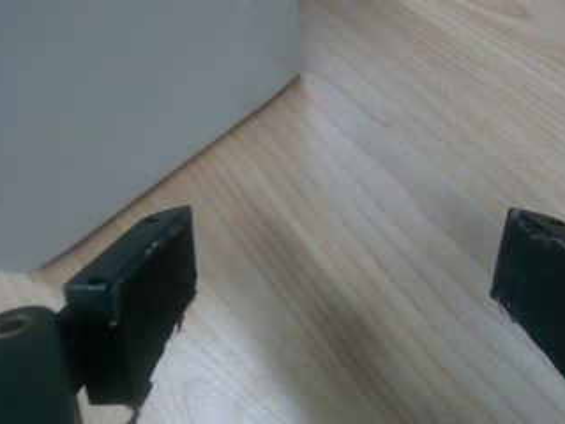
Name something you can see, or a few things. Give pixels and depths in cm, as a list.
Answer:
- box wall (92, 113): 12.0 cm

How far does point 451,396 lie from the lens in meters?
0.130

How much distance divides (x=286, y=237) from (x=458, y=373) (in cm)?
8.1

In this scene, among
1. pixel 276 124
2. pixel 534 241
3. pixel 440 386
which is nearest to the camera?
pixel 534 241

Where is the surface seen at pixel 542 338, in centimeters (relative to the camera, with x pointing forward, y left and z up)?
(7.7, -5.5, -2.7)

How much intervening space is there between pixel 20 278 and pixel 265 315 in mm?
107

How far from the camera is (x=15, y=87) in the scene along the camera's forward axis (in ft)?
0.323

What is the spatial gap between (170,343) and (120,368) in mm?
86

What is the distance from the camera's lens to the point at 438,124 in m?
0.167

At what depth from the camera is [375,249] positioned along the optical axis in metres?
0.152

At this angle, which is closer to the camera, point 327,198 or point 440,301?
point 440,301

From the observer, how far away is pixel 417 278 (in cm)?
14.6

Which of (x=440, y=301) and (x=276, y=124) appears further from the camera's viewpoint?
(x=276, y=124)

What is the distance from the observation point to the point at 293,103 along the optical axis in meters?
0.181

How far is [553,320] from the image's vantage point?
0.243 feet

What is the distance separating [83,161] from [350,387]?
121 millimetres

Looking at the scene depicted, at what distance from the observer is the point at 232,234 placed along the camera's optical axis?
163 mm

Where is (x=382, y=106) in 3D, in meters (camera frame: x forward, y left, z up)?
(0.174, -0.046, 0.048)
